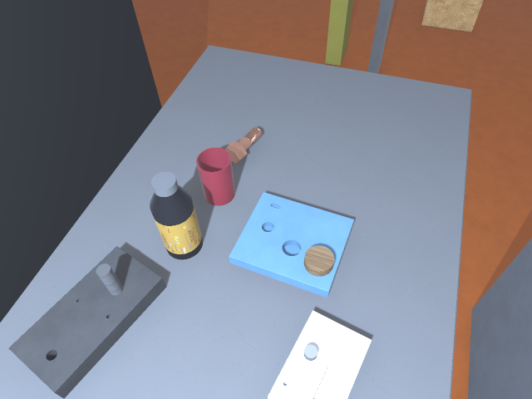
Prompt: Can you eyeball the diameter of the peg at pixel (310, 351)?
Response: 0.016 m

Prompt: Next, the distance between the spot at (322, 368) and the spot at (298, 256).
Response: 0.150 m

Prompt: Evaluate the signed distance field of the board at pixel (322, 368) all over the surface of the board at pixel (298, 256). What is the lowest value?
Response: 0.031 m

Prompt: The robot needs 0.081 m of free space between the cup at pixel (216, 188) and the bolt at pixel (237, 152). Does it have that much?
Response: No

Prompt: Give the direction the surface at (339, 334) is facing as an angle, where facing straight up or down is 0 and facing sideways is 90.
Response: 0 degrees

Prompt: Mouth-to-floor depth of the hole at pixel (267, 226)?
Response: 0.009 m

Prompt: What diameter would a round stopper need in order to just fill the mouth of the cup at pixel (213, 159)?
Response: 0.048 m

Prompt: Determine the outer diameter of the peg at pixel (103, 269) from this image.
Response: 0.017 m

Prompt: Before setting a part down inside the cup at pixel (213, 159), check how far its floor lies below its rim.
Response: 0.072 m

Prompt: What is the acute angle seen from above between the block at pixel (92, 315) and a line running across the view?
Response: 55 degrees

